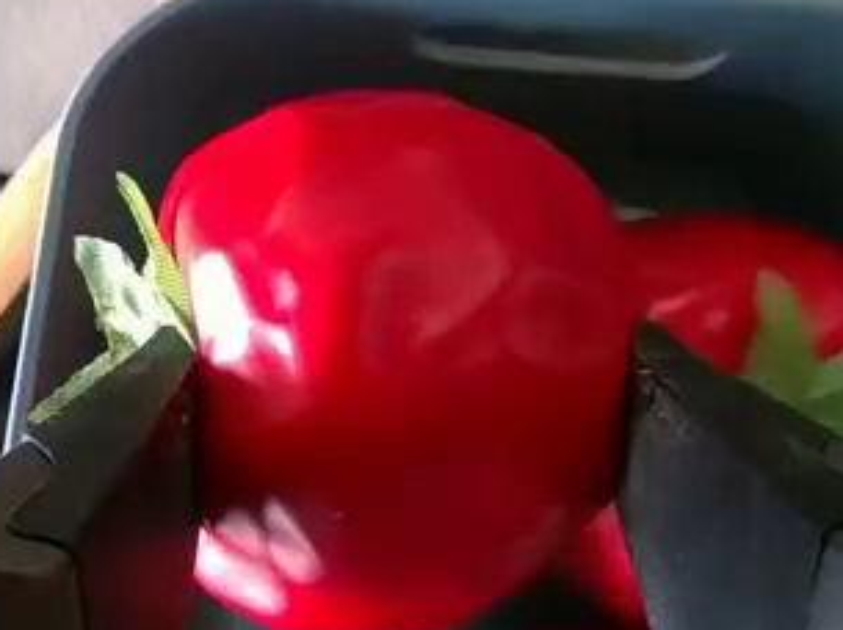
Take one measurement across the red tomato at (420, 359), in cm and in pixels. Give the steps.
Physical size: about 4.5 cm
Edge pixels: (199, 382), (628, 338)
Apparent size = sqrt((628 - 199)^2 + (382 - 338)^2) = 431 px
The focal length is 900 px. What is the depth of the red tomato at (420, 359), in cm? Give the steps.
Depth = focal length * physical size / apparent size = 900 * 4.5 / 431 = 9.4 cm
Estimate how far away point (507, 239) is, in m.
0.09
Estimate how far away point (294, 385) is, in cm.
8.8
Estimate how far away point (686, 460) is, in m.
0.08
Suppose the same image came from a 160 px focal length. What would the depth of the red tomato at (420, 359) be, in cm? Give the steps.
Depth = focal length * physical size / apparent size = 160 * 4.5 / 431 = 1.7 cm
